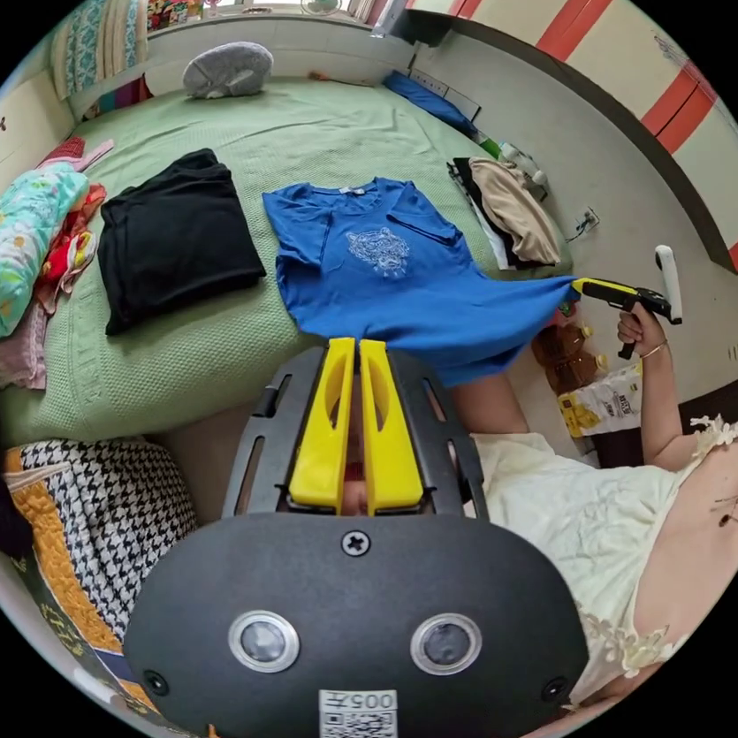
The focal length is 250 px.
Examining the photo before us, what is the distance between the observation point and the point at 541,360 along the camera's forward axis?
1430 millimetres

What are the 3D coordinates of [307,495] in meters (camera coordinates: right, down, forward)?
(-0.017, 0.036, 0.065)

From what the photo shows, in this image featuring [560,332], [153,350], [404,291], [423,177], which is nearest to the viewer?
[153,350]

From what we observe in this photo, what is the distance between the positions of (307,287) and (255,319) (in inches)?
4.84

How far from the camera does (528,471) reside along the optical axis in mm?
448

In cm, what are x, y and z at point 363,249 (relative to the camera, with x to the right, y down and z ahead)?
(-1.1, -27.8, 53.8)

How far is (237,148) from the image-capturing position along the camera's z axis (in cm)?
51.7

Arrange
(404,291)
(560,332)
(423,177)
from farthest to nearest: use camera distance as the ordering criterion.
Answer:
1. (560,332)
2. (423,177)
3. (404,291)

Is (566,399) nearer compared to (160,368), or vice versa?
(160,368)

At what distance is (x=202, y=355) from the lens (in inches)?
15.48

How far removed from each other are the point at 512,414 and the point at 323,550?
1.886ft

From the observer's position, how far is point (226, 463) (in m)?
0.783

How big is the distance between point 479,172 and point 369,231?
473 mm

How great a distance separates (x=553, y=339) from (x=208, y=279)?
5.677ft

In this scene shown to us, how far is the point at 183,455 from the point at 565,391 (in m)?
2.100

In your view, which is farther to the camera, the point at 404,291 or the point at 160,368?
the point at 404,291

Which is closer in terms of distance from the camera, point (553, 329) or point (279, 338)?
point (279, 338)

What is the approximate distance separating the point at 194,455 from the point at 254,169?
3.177 ft

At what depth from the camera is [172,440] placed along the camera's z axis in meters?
0.731

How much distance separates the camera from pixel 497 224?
25.33 inches

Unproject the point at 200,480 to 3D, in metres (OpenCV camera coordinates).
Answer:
(-0.612, 0.417, 0.734)

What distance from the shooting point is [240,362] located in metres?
0.431

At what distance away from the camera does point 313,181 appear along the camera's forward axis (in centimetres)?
56.3
